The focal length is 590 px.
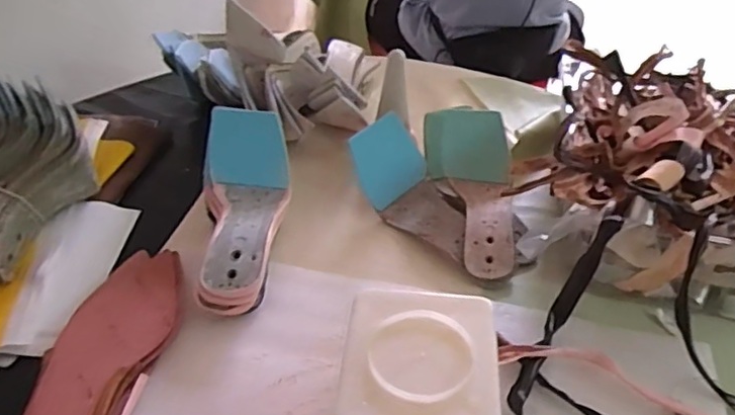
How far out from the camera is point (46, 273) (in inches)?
21.98

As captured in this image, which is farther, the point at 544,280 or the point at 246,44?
the point at 246,44

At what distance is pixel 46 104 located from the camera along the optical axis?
61.6 centimetres

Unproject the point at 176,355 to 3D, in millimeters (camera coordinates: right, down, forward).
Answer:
(-153, 121, 486)

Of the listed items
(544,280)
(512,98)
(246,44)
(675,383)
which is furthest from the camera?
(512,98)

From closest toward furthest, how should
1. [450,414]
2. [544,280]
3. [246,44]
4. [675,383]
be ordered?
[450,414] → [675,383] → [544,280] → [246,44]

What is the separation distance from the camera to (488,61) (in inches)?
53.47

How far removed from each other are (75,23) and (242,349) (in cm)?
68.6

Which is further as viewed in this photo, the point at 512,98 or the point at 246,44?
the point at 512,98

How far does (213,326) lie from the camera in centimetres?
51.3

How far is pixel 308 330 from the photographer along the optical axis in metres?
0.517

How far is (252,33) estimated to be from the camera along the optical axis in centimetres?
70.5

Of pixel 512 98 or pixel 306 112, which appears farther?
pixel 512 98

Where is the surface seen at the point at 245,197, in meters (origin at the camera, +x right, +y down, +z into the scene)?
(-0.122, -0.008, 0.616)

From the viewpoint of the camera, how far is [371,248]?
0.613 m

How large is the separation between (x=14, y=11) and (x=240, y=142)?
42.2cm

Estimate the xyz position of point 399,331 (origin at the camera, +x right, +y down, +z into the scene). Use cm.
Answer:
(2.2, 8.0, 37.3)

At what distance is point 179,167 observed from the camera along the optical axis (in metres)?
0.722

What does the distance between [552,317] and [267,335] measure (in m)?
0.253

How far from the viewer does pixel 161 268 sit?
0.562m

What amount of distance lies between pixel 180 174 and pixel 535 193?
1.393ft

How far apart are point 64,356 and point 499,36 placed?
112.1 cm

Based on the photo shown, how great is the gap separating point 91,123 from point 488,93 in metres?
0.534
